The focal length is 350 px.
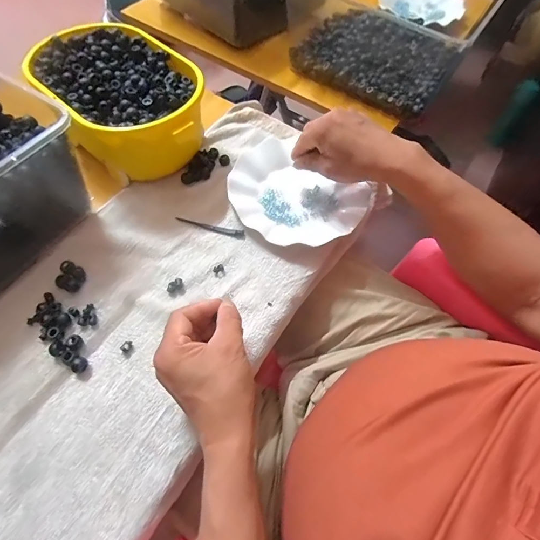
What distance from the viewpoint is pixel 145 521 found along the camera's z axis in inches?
11.95

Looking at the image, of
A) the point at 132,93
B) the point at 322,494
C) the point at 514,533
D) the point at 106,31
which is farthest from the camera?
the point at 106,31

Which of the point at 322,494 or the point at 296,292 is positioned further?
the point at 296,292

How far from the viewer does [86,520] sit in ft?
0.986

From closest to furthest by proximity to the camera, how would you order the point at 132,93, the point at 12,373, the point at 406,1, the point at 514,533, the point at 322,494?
1. the point at 514,533
2. the point at 322,494
3. the point at 12,373
4. the point at 132,93
5. the point at 406,1

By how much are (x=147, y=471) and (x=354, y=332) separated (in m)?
0.277

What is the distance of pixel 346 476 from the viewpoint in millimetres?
269

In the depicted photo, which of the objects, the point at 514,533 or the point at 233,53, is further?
the point at 233,53

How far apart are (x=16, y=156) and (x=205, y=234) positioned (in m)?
0.205

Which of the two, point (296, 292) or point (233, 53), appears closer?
point (296, 292)

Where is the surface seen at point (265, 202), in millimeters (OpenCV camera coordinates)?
(-7, -90, 472)

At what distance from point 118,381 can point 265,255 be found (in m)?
0.214

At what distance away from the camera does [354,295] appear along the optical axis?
1.516 feet

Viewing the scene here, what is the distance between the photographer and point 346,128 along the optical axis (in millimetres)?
388

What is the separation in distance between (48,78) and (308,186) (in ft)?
1.156

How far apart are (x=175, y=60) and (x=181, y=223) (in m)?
0.218

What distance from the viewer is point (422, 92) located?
658 mm

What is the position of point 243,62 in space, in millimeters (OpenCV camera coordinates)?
(-50, -384, 654)

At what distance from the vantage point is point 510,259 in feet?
1.307

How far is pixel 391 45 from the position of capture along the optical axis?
0.627 metres

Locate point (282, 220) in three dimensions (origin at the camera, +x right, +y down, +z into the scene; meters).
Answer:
(0.016, -0.065, 0.461)

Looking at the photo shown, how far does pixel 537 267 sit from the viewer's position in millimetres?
383

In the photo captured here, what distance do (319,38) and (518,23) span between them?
1.208 m
